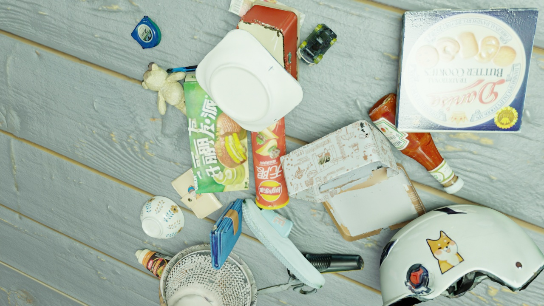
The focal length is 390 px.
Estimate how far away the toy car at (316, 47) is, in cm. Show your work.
Edges: (330, 28), (302, 61)
True span parallel to the image plane ≈ 7.2 cm
Span in the image = √((330 - 302)² + (61 - 28)²) = 43 px
Depth = focal length · true span / span in the image = 390 · 7.2 / 43 = 65.3 cm
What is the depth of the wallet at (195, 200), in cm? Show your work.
Edges: (178, 176), (211, 213)
True span parallel to the image plane ≈ 11.6 cm
Span in the image = √((211 - 178)² + (213 - 176)²) = 50 px
Depth = focal length · true span / span in the image = 390 · 11.6 / 50 = 90.5 cm
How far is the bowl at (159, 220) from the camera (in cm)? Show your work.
Edges: (140, 217), (184, 217)
True span parallel to the image plane ≈ 10.9 cm
Span in the image = 184 - 140 = 44 px
Depth = focal length · true span / span in the image = 390 · 10.9 / 44 = 96.6 cm
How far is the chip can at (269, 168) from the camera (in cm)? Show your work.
Edges: (268, 126), (273, 209)
True span parallel to the image plane ≈ 16.6 cm
Span in the image = √((273 - 268)² + (209 - 126)²) = 83 px
Depth = focal length · true span / span in the image = 390 · 16.6 / 83 = 78.0 cm
